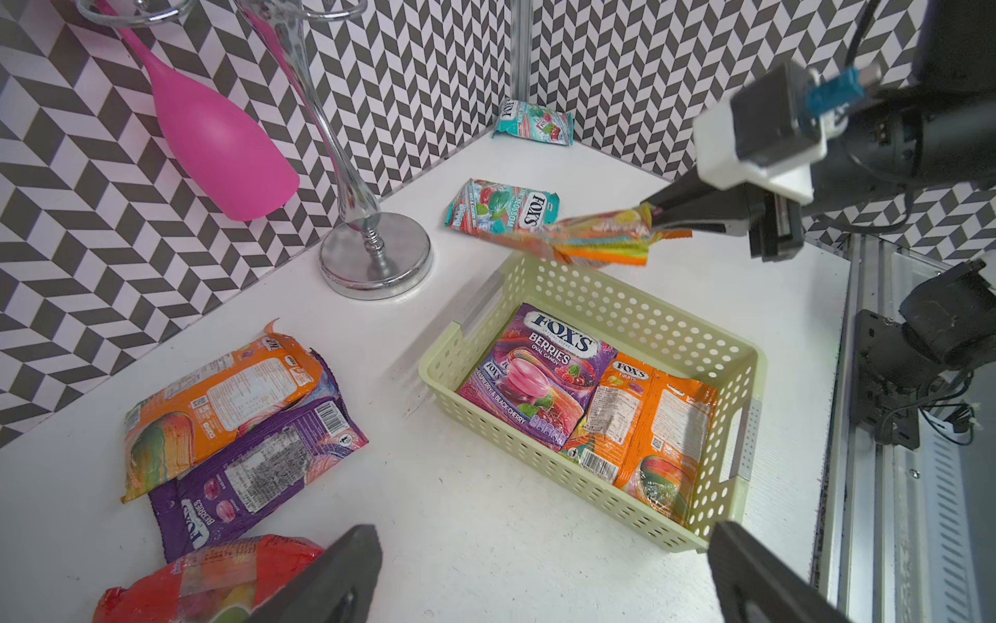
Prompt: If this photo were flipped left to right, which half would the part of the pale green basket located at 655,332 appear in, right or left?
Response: left

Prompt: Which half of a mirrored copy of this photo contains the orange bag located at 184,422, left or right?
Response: right

